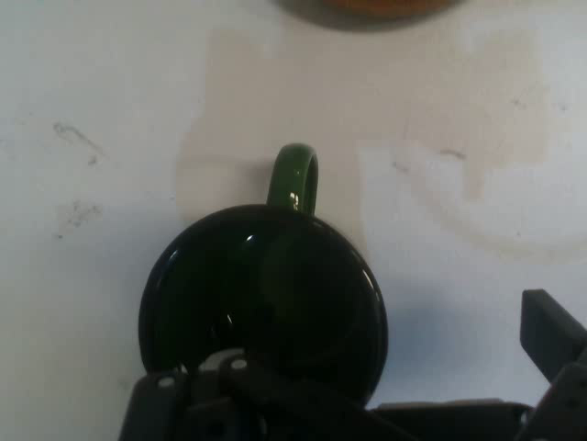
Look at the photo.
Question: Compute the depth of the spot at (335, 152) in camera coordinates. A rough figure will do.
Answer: approximately 26 cm

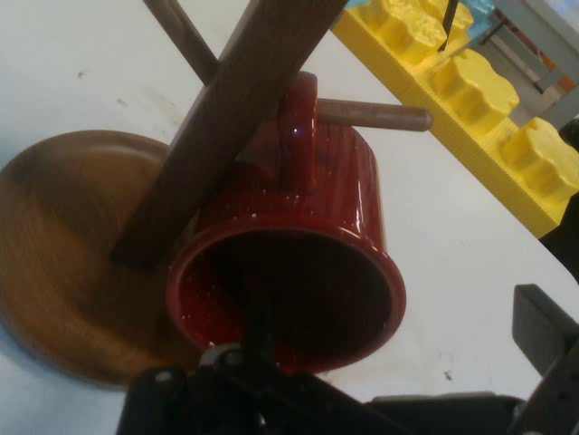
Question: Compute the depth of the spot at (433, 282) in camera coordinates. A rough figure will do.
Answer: approximately 42 cm

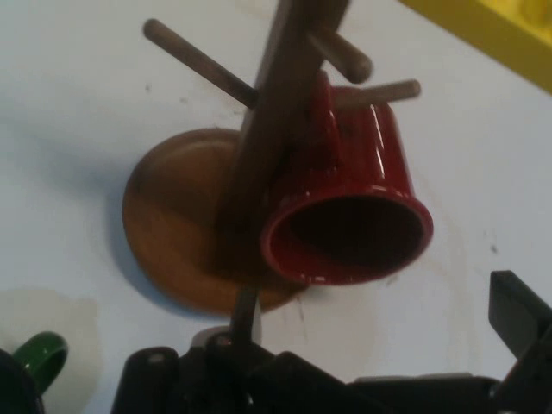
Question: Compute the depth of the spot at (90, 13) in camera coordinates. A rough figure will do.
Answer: approximately 45 cm

